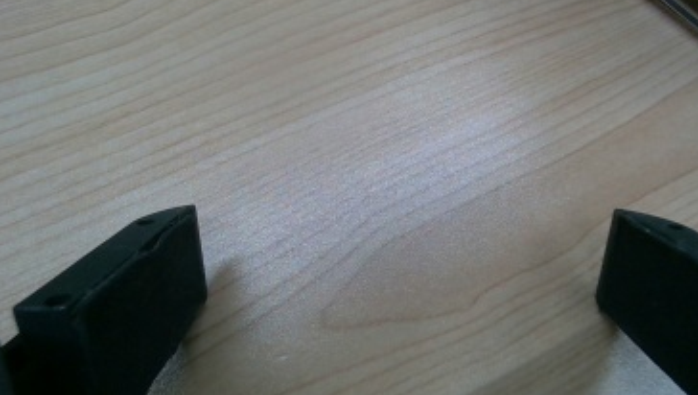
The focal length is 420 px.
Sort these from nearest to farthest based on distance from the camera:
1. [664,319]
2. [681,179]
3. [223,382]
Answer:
[664,319] → [223,382] → [681,179]

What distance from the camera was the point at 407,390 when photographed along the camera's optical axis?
0.093 meters

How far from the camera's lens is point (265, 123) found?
124mm

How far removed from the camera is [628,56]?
0.136m

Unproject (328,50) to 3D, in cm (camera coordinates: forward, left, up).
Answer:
(13.7, 0.7, 4.8)

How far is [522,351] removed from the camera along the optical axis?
9.6cm

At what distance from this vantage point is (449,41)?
0.456 ft

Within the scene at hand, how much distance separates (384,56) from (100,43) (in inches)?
3.65

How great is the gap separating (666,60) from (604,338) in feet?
0.325

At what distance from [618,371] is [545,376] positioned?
1.8cm

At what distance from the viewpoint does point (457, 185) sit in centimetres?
11.6

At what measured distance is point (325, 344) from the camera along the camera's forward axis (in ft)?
0.319

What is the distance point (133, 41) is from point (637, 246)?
0.152 metres

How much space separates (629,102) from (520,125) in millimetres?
38

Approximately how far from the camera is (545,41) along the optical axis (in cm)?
13.9

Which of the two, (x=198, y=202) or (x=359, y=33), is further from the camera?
(x=359, y=33)

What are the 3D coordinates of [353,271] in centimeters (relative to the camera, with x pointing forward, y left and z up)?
(10.5, -0.1, -1.9)

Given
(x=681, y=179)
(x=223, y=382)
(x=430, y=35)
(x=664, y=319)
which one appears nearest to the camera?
(x=664, y=319)

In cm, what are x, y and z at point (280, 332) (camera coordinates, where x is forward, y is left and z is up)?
(9.9, 1.6, -3.2)

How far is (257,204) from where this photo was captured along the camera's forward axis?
0.113m

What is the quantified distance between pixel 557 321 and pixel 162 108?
124 mm

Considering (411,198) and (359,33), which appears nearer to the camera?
(411,198)
